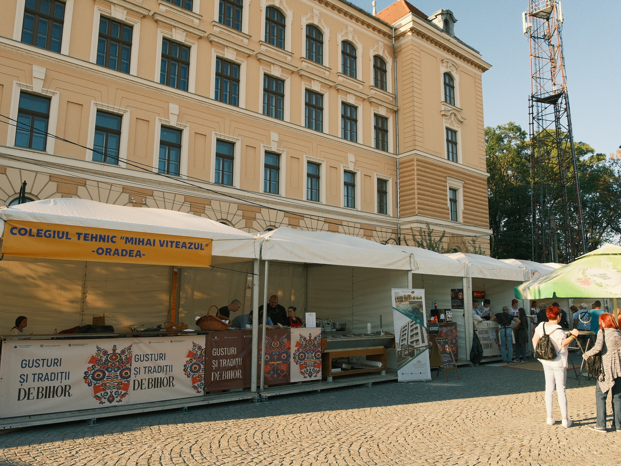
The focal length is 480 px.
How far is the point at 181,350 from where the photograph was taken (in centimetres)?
795

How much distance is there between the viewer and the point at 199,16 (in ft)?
57.4

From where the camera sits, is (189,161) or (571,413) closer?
(571,413)

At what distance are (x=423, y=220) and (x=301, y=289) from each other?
34.5 ft

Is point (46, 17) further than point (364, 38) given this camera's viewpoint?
No

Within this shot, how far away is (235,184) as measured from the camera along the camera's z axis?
1779 cm

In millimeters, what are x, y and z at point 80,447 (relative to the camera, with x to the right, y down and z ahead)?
(-2717, 2532, 5596)

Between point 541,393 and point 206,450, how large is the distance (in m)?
7.08

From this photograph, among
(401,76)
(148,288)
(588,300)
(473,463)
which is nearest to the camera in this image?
(473,463)

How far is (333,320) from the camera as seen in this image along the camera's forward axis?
13.4 metres

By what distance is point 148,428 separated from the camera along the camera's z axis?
6.51 metres

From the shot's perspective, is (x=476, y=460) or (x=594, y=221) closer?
(x=476, y=460)

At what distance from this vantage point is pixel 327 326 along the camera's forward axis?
38.7ft

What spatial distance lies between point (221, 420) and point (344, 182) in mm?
15741

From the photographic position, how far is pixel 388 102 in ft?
78.9

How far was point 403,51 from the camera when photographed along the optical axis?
2467 cm

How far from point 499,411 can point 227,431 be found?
452 centimetres

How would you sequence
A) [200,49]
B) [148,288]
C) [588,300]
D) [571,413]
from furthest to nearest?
[588,300]
[200,49]
[148,288]
[571,413]

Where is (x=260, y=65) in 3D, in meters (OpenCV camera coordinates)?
(-2.01, -6.75, 19.16)

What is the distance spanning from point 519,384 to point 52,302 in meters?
10.5

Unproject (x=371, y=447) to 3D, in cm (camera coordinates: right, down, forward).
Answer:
(74, 263, 585)

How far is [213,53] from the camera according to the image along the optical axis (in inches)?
700

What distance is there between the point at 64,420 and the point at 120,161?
1042cm
